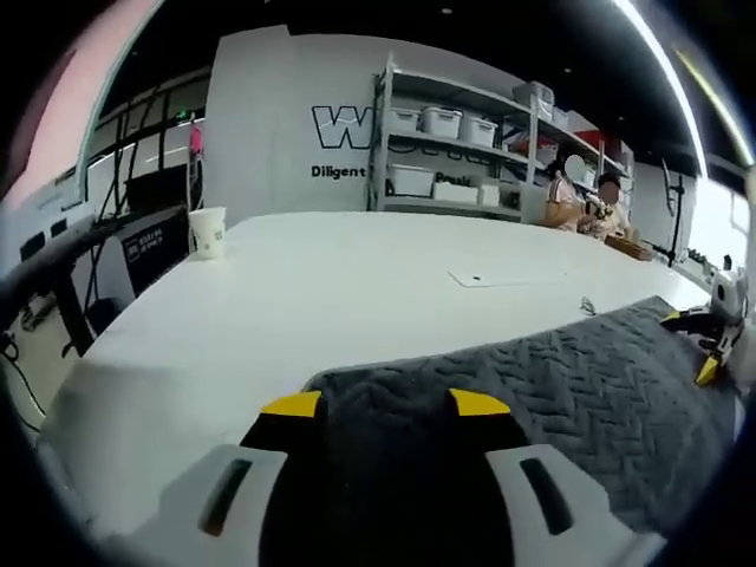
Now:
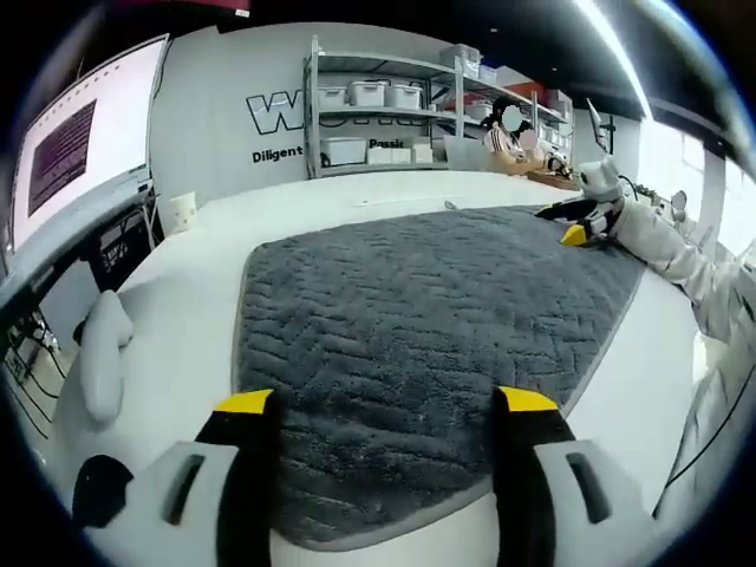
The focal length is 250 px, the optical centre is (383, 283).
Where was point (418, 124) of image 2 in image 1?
[487, 163]
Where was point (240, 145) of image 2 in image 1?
[299, 156]
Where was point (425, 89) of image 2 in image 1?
[498, 126]
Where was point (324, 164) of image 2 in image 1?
[388, 192]
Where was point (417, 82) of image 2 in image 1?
[490, 117]
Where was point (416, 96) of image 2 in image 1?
[491, 132]
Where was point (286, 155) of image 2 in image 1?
[347, 174]
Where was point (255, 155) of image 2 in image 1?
[315, 169]
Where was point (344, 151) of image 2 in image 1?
[410, 181]
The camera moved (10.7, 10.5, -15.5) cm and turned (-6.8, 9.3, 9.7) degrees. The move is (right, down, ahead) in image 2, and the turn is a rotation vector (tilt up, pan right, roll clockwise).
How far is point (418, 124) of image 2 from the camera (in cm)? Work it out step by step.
Match in image 1: (487, 163)
Lens distortion: too large to triangulate
Depth by eye ≈ 263.2 cm
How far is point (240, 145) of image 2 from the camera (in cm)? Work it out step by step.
Match in image 1: (299, 156)
Lens distortion: too large to triangulate
Depth by eye ≈ 194.5 cm
